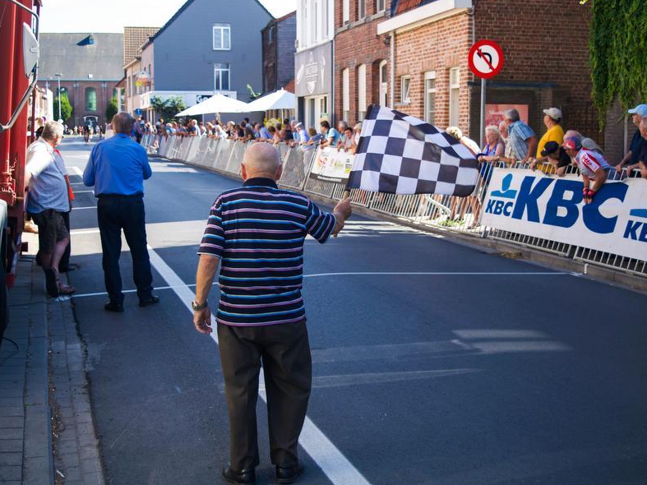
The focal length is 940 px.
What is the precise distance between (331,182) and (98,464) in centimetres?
1670

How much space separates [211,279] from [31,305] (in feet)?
16.2

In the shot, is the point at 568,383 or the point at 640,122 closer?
the point at 568,383

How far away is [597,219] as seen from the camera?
11.6 m

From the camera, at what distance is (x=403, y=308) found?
8.95m

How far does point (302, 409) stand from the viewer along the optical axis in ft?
15.7

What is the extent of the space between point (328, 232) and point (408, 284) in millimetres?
5525

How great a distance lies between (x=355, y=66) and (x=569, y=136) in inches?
750

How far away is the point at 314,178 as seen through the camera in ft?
74.8

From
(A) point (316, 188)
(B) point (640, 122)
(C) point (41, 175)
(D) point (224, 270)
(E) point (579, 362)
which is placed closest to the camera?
(D) point (224, 270)

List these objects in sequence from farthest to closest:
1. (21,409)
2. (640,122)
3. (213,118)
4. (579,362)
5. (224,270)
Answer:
1. (213,118)
2. (640,122)
3. (579,362)
4. (21,409)
5. (224,270)

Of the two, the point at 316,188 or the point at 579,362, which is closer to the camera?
the point at 579,362

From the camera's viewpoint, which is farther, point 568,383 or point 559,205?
point 559,205

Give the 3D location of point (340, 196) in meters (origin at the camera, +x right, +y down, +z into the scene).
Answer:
(0.38, -1.03, 20.75)

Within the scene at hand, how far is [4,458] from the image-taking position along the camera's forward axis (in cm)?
497

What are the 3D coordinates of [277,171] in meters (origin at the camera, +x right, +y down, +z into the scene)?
(-0.24, -0.36, 4.79)

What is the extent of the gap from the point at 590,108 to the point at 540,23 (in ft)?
7.66

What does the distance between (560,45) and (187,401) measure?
17.9m

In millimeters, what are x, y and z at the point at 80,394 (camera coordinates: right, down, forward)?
(-1656, 1032, 6389)

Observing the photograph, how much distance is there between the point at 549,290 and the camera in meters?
10.2

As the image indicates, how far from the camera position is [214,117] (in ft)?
204

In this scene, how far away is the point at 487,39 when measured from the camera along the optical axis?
21165mm

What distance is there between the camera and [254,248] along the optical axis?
466 centimetres
